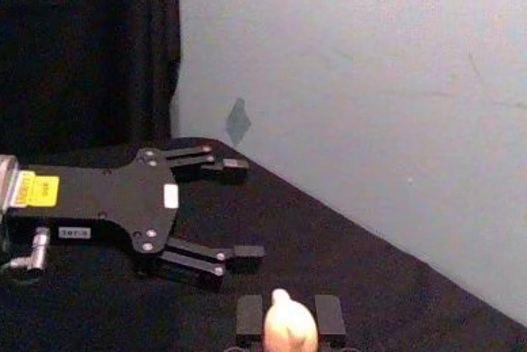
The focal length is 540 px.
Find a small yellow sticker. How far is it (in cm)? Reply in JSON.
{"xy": [35, 190], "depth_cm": 31.5}
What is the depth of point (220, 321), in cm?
43.0
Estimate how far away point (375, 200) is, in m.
0.594
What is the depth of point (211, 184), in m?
0.699
